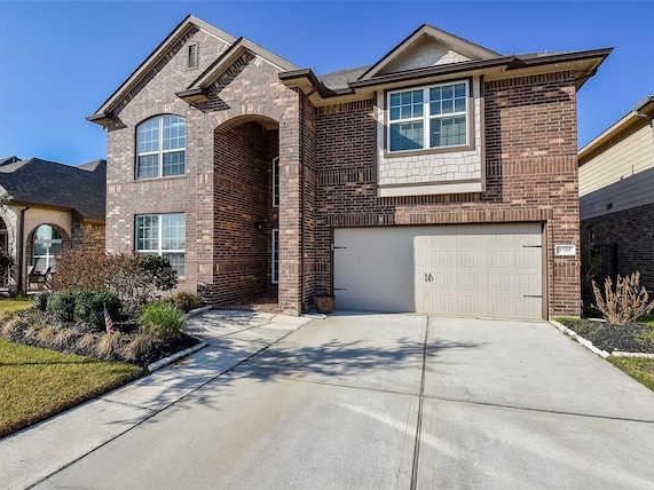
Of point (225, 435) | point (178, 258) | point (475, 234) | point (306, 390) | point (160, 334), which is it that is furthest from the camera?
point (178, 258)

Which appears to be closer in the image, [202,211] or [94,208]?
[202,211]

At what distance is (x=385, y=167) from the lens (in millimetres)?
8971

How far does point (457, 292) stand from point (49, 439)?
8.14 metres

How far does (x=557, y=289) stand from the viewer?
7885mm

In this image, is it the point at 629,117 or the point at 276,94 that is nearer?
the point at 276,94

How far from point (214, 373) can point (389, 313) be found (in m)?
5.37

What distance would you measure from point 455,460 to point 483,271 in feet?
21.0

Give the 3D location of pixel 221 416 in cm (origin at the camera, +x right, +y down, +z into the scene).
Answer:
(-114, 186, 360)

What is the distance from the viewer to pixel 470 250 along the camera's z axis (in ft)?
28.1

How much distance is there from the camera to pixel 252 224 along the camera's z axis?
11.2 meters

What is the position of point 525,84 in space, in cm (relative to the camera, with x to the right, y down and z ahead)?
(490, -398, 823)

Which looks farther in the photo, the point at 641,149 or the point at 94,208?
the point at 94,208

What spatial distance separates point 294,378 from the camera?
15.1ft

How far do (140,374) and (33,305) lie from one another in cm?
571

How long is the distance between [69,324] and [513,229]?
10015 millimetres

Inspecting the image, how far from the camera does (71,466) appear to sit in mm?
2768

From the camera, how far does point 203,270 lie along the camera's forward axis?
9.37 m

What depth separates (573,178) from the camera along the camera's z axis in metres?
7.85

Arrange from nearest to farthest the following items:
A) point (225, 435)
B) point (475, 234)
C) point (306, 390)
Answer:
1. point (225, 435)
2. point (306, 390)
3. point (475, 234)

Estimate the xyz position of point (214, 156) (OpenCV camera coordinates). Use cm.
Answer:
(-320, -253, 947)

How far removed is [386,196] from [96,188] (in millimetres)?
15605

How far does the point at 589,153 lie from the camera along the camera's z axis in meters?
14.1
